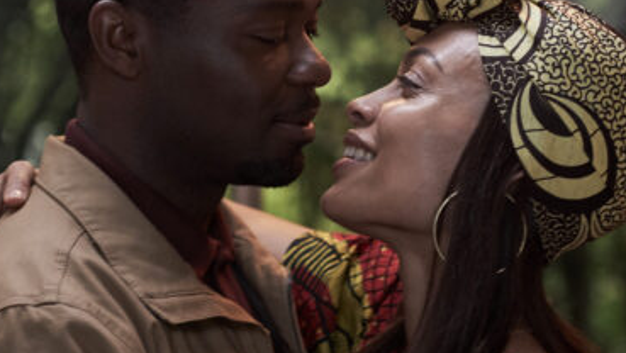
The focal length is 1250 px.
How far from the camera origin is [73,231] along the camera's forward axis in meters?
1.32

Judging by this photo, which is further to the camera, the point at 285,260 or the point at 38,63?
the point at 38,63

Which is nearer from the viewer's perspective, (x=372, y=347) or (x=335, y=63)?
(x=372, y=347)

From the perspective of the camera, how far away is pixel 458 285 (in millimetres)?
1390

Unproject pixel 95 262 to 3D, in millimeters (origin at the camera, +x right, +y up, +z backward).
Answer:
(-223, -88, -1286)

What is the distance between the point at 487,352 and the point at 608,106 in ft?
0.97

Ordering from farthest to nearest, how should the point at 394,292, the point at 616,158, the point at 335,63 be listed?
1. the point at 335,63
2. the point at 394,292
3. the point at 616,158

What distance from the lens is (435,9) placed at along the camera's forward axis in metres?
1.44

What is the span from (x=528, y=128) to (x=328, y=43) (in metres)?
1.63

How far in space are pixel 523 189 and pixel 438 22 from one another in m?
0.23

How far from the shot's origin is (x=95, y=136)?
1.41 meters

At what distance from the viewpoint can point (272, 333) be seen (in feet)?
5.10

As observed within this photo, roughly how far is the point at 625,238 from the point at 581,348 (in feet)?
5.28

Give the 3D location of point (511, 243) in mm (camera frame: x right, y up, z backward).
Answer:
(221, -75, -1398)

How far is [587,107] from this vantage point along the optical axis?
4.39 feet

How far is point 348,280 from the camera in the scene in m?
1.76

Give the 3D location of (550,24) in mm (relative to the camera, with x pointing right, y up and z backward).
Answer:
(259, 165, -1363)

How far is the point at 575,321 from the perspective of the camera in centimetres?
304

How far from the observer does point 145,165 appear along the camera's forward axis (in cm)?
140

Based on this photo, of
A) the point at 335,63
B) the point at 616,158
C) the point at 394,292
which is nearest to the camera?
the point at 616,158

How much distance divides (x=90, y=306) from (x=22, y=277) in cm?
7

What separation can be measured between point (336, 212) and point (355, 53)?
4.98 ft
